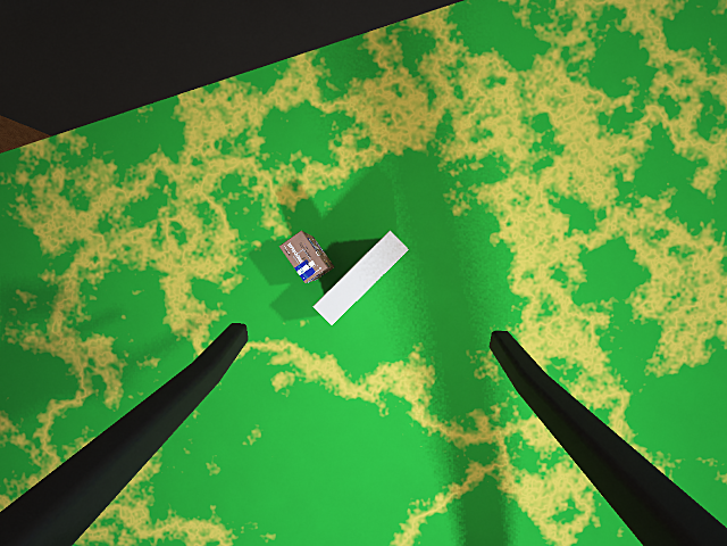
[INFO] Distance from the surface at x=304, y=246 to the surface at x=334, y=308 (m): 0.079 metres
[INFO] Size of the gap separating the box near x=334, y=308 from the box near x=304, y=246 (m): 0.020 metres
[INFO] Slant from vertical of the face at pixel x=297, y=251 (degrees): 90°
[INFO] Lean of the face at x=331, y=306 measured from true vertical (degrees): 90°
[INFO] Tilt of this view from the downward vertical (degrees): 2°
